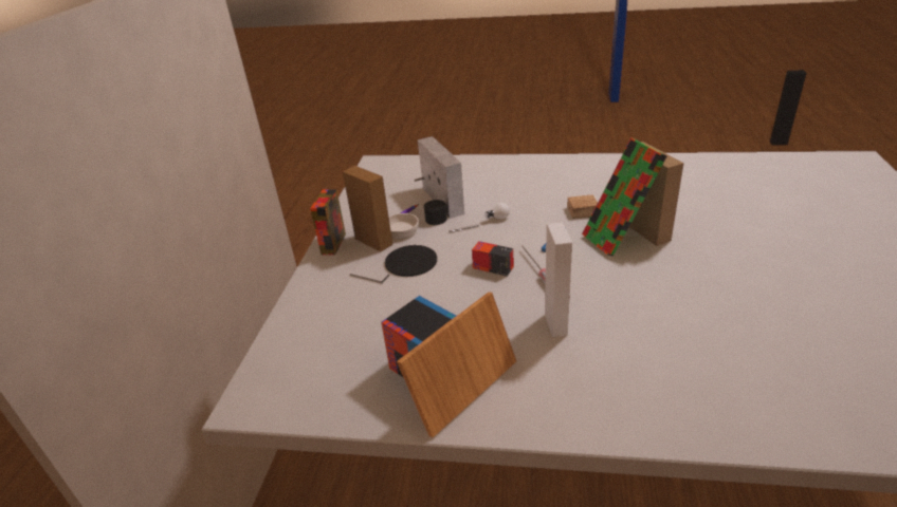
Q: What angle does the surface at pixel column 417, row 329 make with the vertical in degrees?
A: 90
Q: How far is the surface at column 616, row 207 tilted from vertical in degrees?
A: 28
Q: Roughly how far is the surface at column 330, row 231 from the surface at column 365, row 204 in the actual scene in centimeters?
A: 7.7
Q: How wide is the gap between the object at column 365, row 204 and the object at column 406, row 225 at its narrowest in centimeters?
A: 0.9
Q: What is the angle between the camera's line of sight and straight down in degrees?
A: 56
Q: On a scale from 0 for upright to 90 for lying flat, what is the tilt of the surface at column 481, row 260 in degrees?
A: 0
